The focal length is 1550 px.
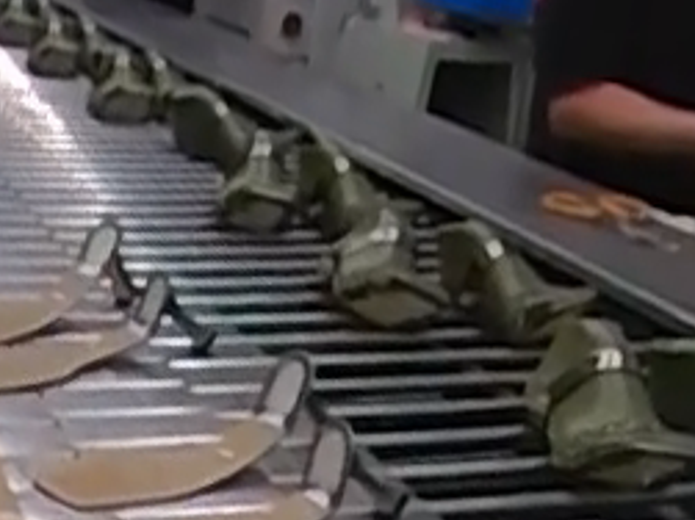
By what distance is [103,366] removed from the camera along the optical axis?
1.265m

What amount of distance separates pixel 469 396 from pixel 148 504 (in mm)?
427

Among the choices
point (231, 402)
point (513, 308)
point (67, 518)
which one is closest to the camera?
point (67, 518)

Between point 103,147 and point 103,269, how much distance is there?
37.59 inches

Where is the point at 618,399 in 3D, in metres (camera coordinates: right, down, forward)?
(0.201, 0.104, 1.160)

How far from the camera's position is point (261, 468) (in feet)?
3.561

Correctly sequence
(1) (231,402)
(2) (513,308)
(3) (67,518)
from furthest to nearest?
(2) (513,308), (1) (231,402), (3) (67,518)

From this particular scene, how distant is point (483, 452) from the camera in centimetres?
120.3

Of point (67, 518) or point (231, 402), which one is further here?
point (231, 402)

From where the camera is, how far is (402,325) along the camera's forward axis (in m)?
1.462

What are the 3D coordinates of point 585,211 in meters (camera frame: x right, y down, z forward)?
(0.269, -0.054, 1.784)

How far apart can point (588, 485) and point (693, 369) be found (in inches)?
4.63

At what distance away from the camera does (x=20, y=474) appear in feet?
3.568

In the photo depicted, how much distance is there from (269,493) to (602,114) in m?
1.220

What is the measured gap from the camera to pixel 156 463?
1.098 meters

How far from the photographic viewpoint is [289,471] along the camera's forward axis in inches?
43.13

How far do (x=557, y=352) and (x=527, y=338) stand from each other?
0.127 feet

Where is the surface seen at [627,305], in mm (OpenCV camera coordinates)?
(262, 44, 1475)

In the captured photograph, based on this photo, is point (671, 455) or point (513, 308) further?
point (513, 308)

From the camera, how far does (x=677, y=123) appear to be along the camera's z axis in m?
2.078

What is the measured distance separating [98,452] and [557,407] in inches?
13.69

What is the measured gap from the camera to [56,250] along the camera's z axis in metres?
1.648
